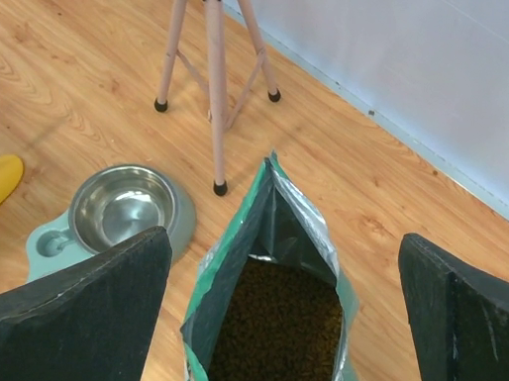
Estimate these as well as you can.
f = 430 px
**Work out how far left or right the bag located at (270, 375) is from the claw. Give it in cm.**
2.1 centimetres left

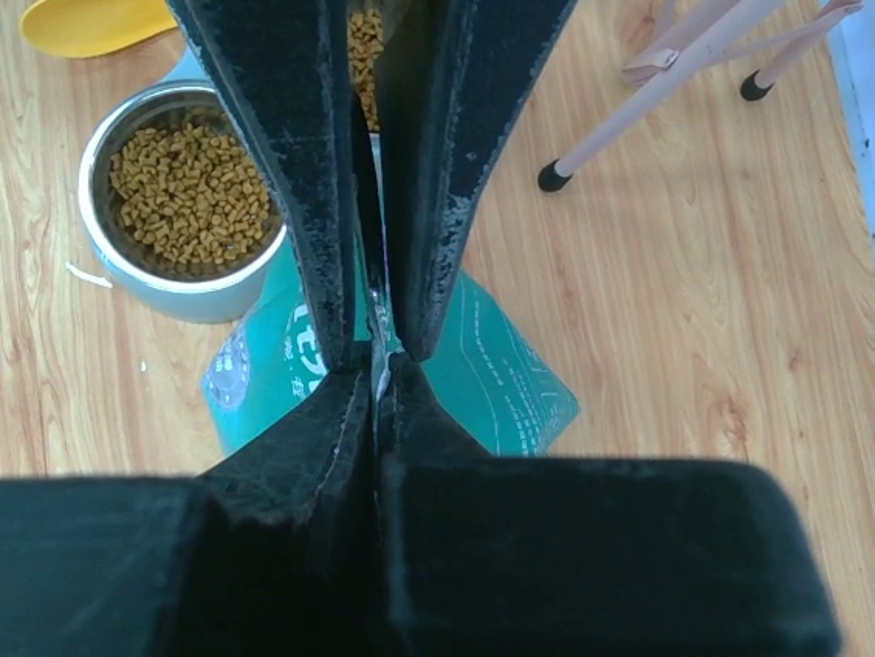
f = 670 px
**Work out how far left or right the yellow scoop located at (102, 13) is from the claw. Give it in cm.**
19.5 centimetres left

